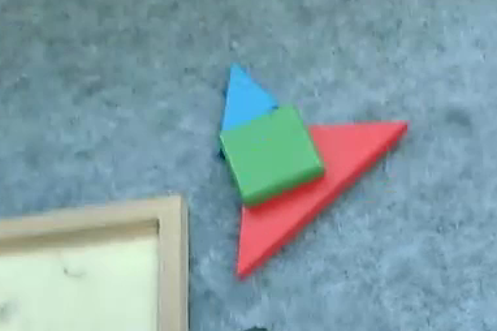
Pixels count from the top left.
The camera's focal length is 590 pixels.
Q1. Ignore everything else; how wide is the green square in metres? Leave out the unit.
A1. 0.034

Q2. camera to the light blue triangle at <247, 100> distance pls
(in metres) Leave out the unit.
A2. 0.257

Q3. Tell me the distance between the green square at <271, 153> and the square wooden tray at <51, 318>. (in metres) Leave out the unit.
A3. 0.115

